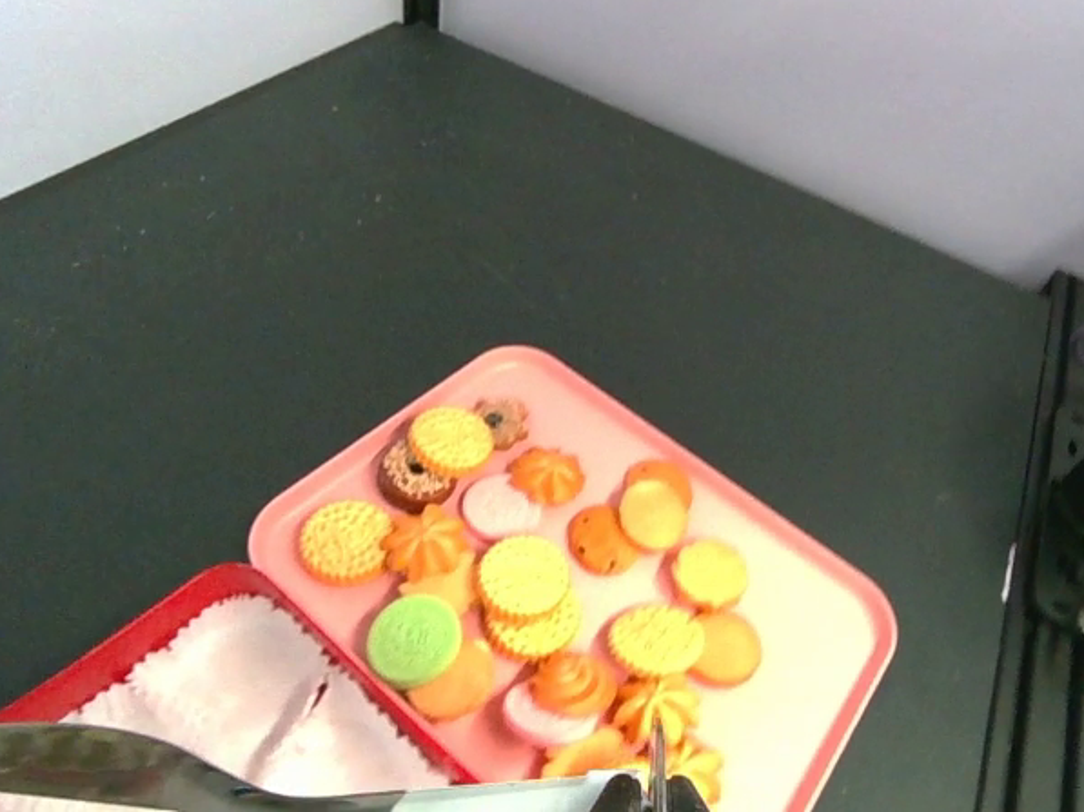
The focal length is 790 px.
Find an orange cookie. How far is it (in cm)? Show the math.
Pixel: (652, 513)
Endpoints: (652, 480), (652, 549)
Span in pixels = 549 - 480 = 69 px
Actual span ≈ 4.0 cm
Distance = focal length × actual span / span in pixels = 790 × 4.0 / 69 = 45.8 cm
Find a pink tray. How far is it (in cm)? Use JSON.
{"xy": [781, 722], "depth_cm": 40.1}
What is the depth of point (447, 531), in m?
0.410
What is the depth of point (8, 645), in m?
0.351
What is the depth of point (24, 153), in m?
0.559
